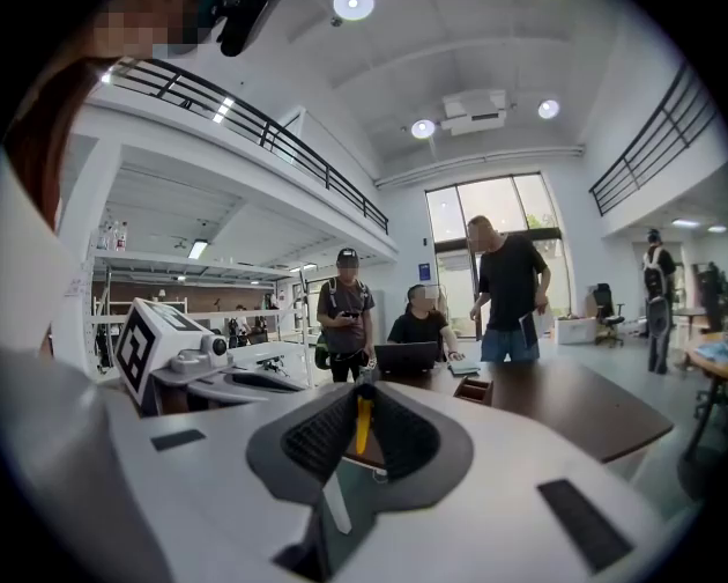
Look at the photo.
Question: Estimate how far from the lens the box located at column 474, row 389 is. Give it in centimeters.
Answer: ~43.5 cm

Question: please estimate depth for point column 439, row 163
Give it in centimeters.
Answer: ~335.9 cm

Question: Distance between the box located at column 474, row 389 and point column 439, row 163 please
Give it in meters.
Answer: ~4.622 m

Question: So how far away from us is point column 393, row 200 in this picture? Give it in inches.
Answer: ~168.1 in

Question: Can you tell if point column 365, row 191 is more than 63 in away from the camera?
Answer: Yes

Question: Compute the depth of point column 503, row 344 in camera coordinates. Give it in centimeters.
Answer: ~101.2 cm

